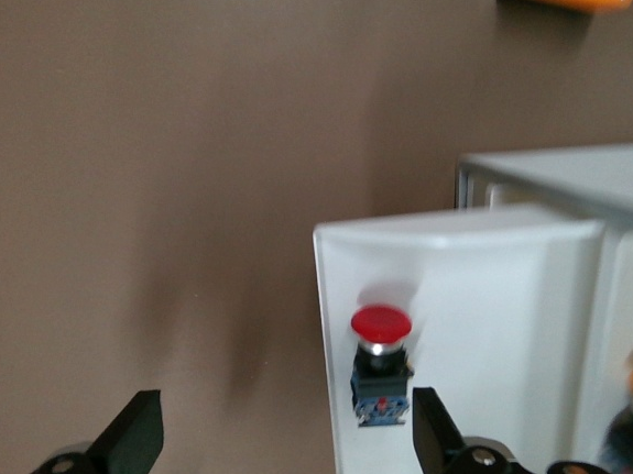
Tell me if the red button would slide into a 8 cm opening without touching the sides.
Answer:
yes
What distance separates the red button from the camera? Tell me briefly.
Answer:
The red button sits 24.1 cm from the camera.
